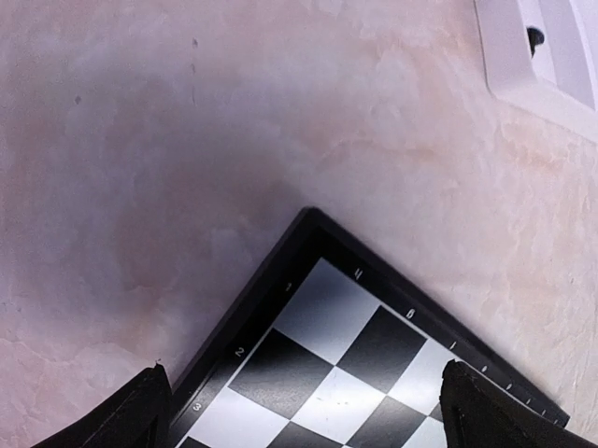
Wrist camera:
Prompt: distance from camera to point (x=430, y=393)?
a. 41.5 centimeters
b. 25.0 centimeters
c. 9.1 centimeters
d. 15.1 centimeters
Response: d.

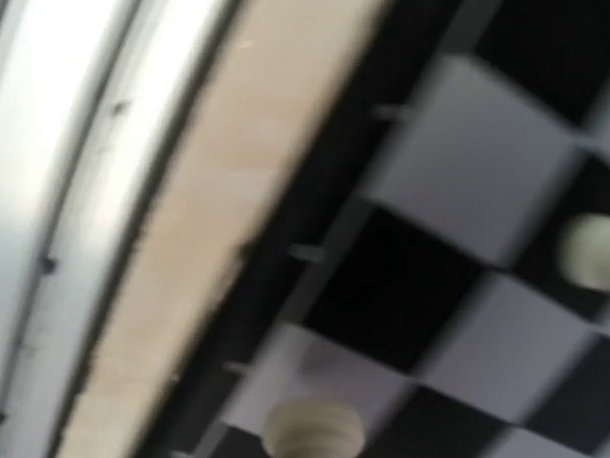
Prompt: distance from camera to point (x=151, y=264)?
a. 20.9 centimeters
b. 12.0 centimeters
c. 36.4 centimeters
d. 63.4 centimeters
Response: b.

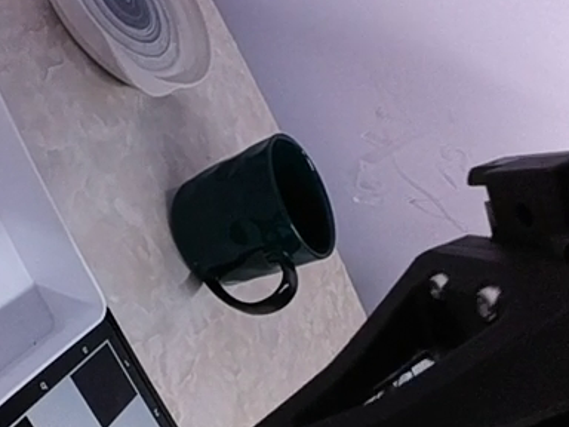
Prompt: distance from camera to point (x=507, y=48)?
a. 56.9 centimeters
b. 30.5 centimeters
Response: a.

